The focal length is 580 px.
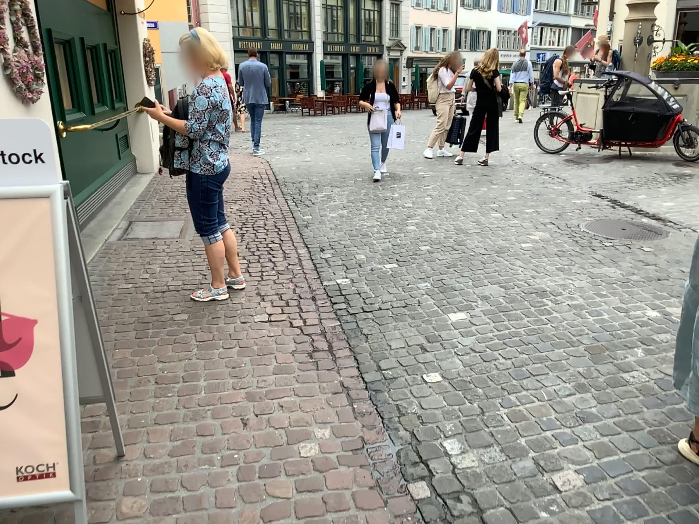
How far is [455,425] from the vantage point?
2480mm

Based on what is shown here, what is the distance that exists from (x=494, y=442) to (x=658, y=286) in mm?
2090

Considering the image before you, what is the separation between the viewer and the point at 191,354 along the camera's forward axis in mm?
3117

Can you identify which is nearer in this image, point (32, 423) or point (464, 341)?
point (32, 423)

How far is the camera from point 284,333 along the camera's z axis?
3.41 m

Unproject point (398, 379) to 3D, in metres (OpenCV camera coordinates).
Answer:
(0.27, 0.58, 2.88)

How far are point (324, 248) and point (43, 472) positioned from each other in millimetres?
3380

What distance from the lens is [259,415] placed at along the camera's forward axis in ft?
8.47

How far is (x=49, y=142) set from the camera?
5.37ft

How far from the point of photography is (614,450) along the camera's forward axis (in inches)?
88.2

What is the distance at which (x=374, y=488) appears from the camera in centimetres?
214

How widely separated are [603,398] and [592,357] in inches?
15.1

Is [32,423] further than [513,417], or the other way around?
[513,417]

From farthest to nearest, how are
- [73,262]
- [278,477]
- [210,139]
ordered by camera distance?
[210,139] → [278,477] → [73,262]

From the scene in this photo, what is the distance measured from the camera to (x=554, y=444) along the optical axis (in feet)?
7.56

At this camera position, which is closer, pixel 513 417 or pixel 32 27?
pixel 513 417

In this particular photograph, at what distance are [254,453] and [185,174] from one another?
6.65ft

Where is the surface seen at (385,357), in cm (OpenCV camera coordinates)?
(22, 51, 310)

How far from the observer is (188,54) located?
3.45 meters

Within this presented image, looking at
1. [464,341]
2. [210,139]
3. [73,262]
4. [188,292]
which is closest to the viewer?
[73,262]

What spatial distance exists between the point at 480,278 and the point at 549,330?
0.89 meters

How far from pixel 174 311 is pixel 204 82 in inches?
56.0

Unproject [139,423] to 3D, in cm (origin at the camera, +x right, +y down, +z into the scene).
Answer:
(-87, 69, 250)
